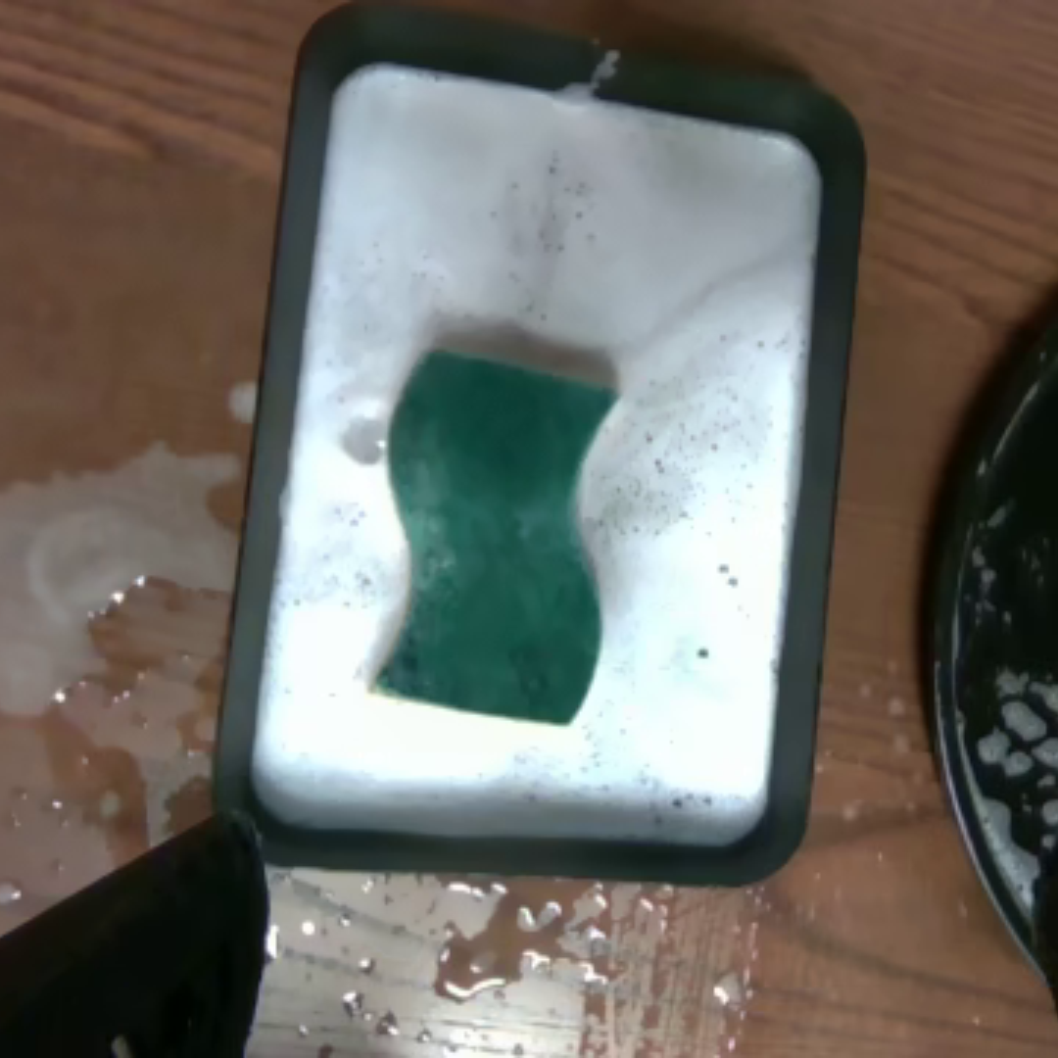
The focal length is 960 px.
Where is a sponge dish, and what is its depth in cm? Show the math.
Location: (551, 468)
Edges: (484, 711), (504, 362)
Apparent size = √((504 − 484)² + (711 − 362)²) = 350 px
Physical size ≈ 11.2 cm
Depth = focal length × physical size ÷ apparent size = 960 × 11.2 ÷ 350 = 30.7 cm
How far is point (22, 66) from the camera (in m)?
0.32
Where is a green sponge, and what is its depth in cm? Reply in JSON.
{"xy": [489, 536], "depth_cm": 30.7}
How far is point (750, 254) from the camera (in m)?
0.34
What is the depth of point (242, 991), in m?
0.09
